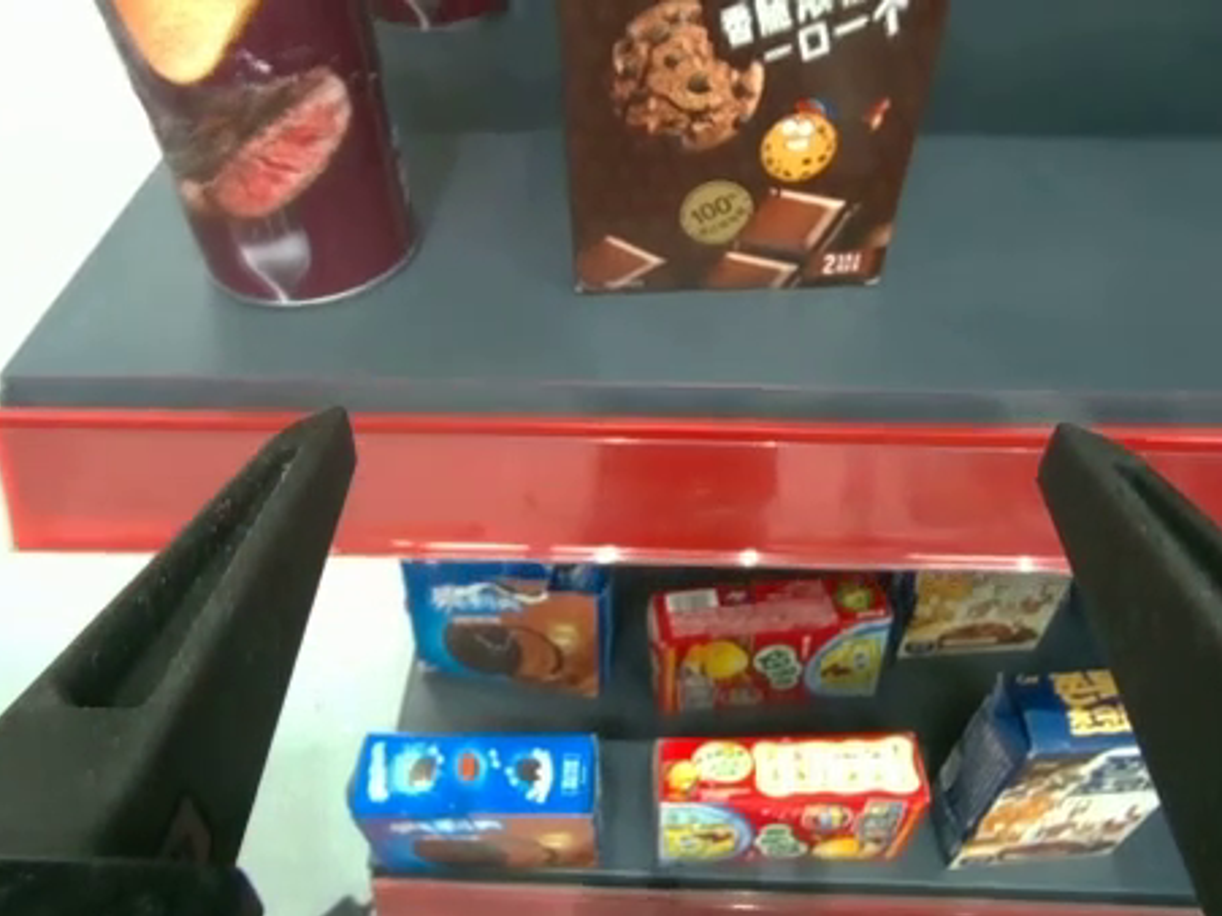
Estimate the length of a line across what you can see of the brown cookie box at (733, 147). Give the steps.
Real span ≈ 8.6 cm
Edge pixels: (567, 147), (911, 147)
Span in pixels = 911 − 567 = 344 px
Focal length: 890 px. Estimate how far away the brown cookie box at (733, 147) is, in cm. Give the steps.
Depth = focal length × real span / span in pixels = 890 × 8.6 / 344 = 22.2 cm
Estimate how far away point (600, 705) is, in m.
0.605
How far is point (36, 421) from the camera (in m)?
0.229
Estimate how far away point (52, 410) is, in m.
0.231
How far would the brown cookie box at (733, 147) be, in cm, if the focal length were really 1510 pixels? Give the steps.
Depth = focal length × real span / span in pixels = 1510 × 8.6 / 344 = 37.8 cm
